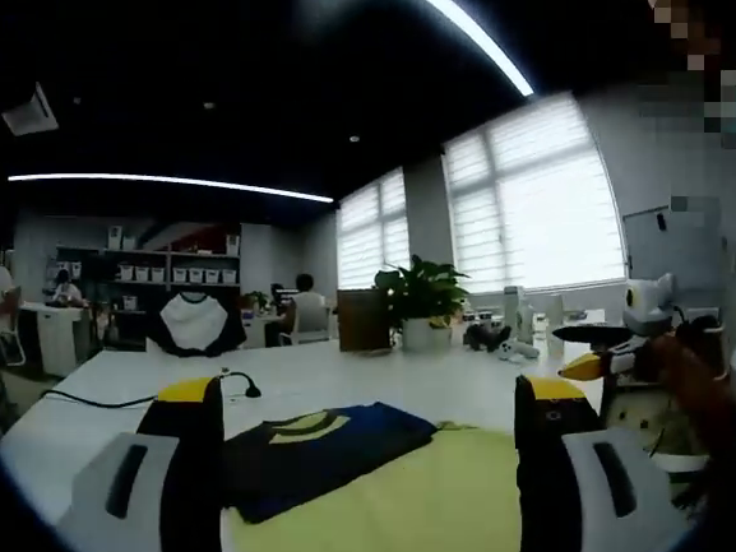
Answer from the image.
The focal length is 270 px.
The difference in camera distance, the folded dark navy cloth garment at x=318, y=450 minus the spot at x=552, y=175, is -60.6 inches.
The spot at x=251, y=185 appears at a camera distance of 134.4 inches.
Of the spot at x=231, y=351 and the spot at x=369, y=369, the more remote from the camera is the spot at x=231, y=351.
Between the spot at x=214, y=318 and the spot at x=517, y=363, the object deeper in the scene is the spot at x=214, y=318.
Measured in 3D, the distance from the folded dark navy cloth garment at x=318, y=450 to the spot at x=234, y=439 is 5.3 inches.
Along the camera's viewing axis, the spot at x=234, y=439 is 12.4 inches out.
